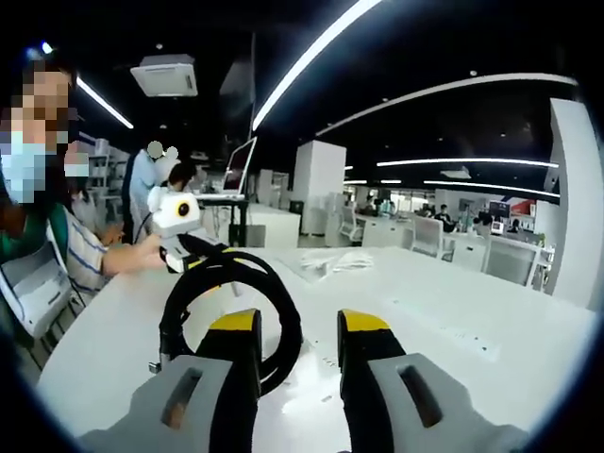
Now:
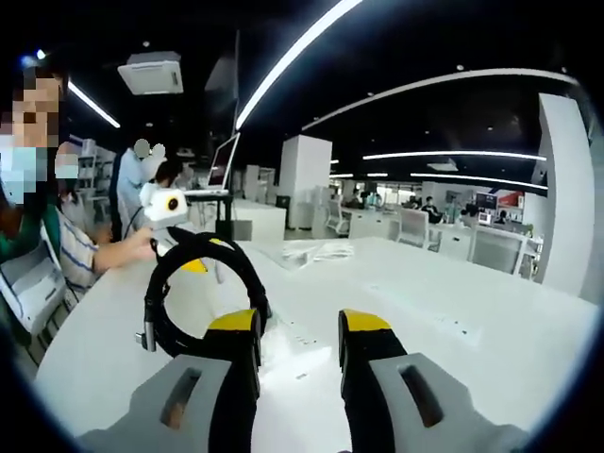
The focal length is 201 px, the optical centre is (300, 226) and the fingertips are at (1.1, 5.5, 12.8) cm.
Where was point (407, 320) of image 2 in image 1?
[427, 336]
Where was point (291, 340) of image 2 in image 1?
[316, 360]
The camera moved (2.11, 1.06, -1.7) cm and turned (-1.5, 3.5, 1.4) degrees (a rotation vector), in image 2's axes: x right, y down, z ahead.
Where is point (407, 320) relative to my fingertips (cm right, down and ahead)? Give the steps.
In image 1: (427, 336)
Lens distortion: too large to triangulate
Depth ≈ 28.7 cm
Right of the camera ≈ 18.7 cm
Down from the camera ≈ 16.5 cm
From the fingertips = (right, down, depth) - fingertips = (18.7, 16.5, 28.7) - (1.1, 5.5, 12.8) = (17.6, 11.0, 15.9) cm
Would closing now pinch that exact spot? no
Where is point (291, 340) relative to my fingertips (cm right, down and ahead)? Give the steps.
In image 1: (316, 360)
Lens distortion: too large to triangulate
Depth ≈ 23.4 cm
Right of the camera ≈ -1.3 cm
Down from the camera ≈ 15.1 cm
From the fingertips = (right, down, depth) - fingertips = (-1.3, 15.1, 23.4) - (1.1, 5.5, 12.8) = (-2.4, 9.6, 10.6) cm
Would closing now pinch that exact spot? no
